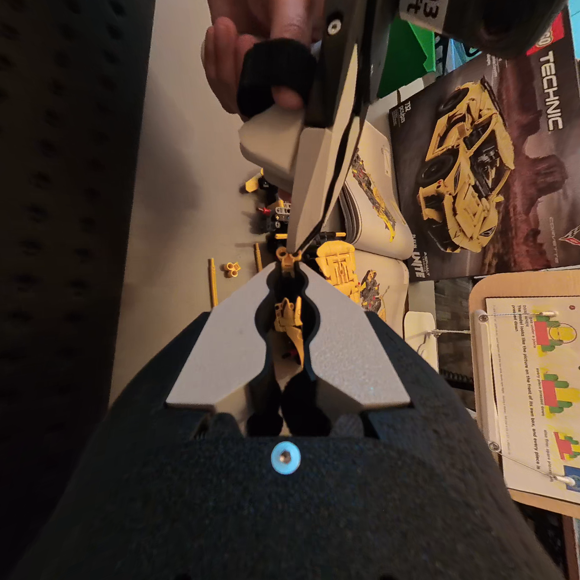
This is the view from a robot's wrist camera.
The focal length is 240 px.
A string stretched from the spot at (89, 72) to the spot at (64, 43) would measure 1.8 centimeters.
The spot at (292, 107) sits 12.8 centimeters from the camera.
The estimated depth of the spot at (73, 157) from the camera is 16.2 centimeters.
The range from the camera to the spot at (64, 43) is 16.3 centimeters.
The range from the camera to the spot at (37, 6) is 15.5 centimeters.
The range from the camera to the spot at (457, 71) is 44.4 centimeters.
